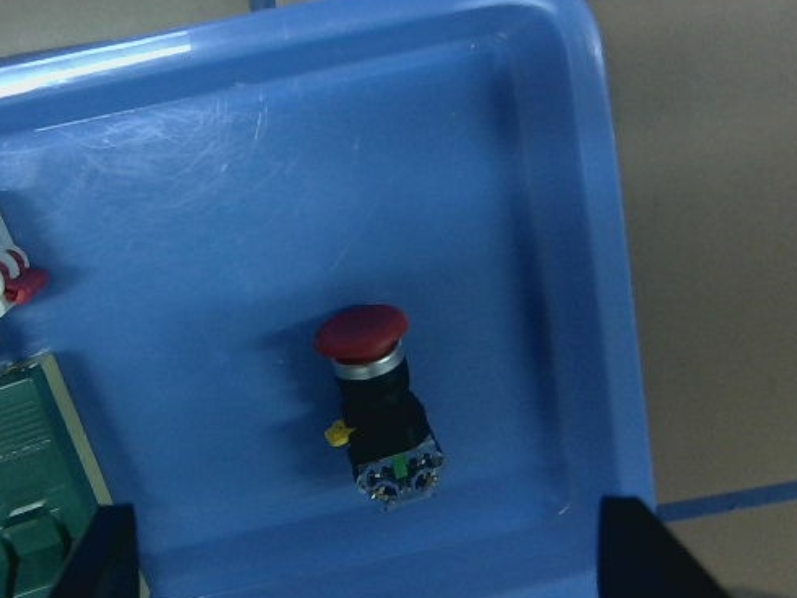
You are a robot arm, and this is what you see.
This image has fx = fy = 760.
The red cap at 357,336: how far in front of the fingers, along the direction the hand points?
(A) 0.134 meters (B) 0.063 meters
A
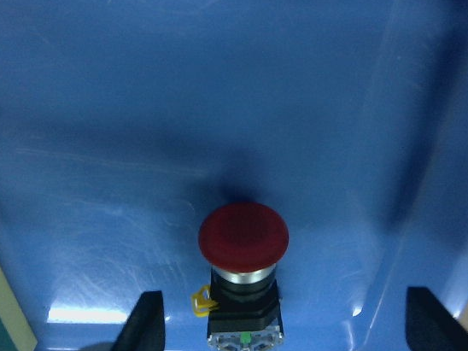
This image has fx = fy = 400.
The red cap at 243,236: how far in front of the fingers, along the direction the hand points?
0.010 meters
